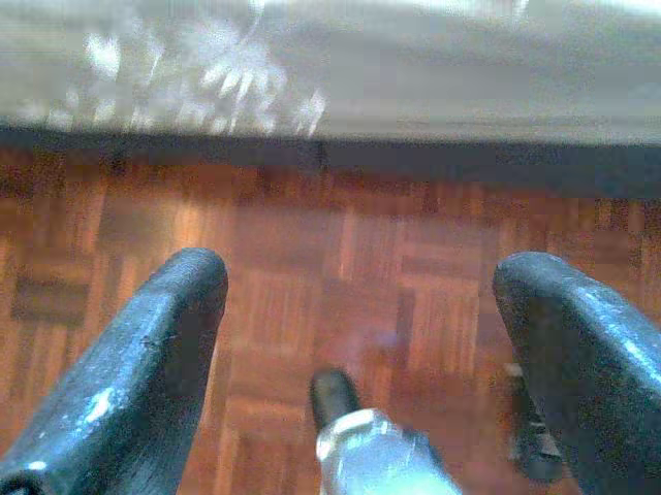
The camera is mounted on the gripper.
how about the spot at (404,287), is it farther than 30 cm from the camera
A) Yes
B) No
A

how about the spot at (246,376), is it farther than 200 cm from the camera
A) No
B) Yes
A

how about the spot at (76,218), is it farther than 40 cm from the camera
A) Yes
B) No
A

